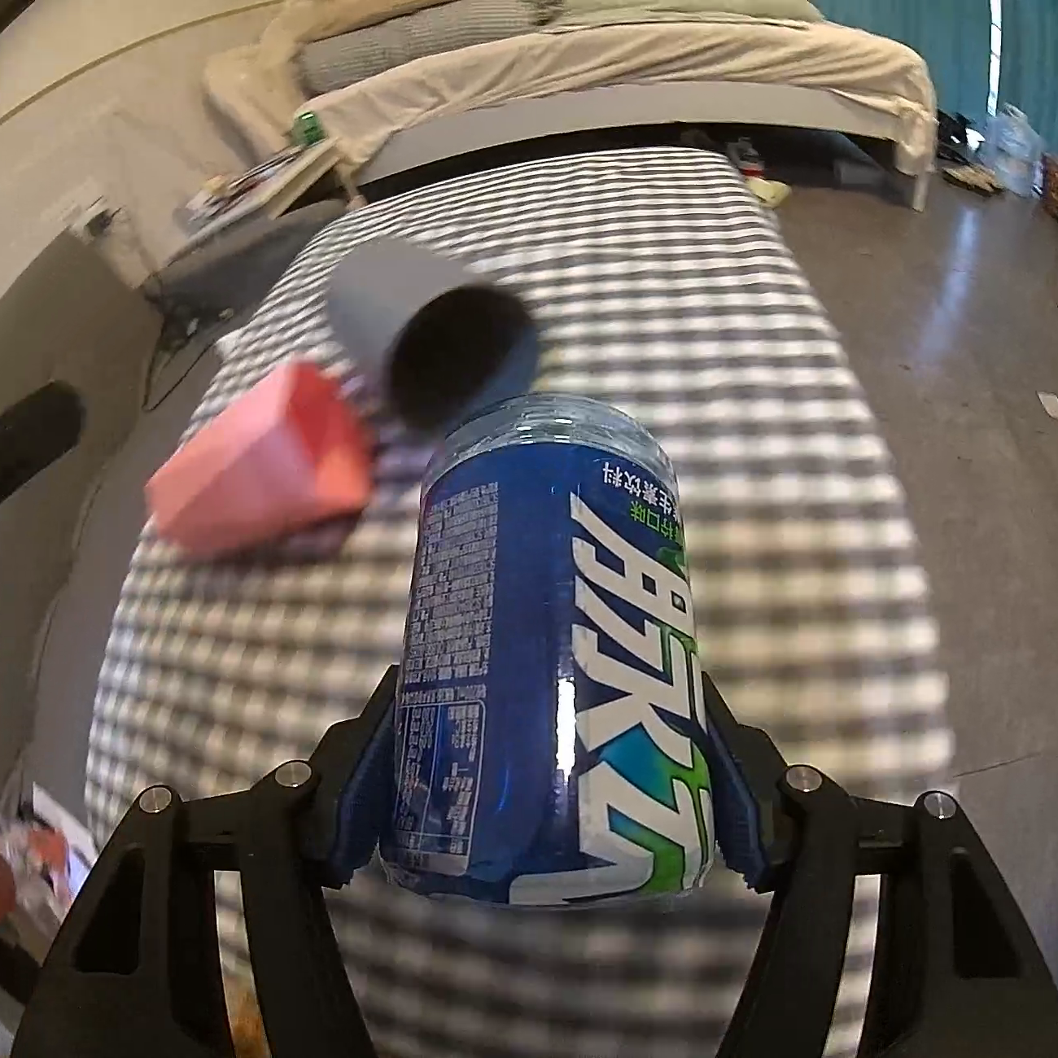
Operator: Does the width of the blue-labelled bottle seen at (551, 729) exceed 10 cm?
Robot: No
Operator: Checking: how far is the blue-labelled bottle seen at (551, 729) from my camera right now? Tell me briefly.
Robot: The estimated depth of the blue-labelled bottle seen at (551, 729) from the camera is 7.6 cm.
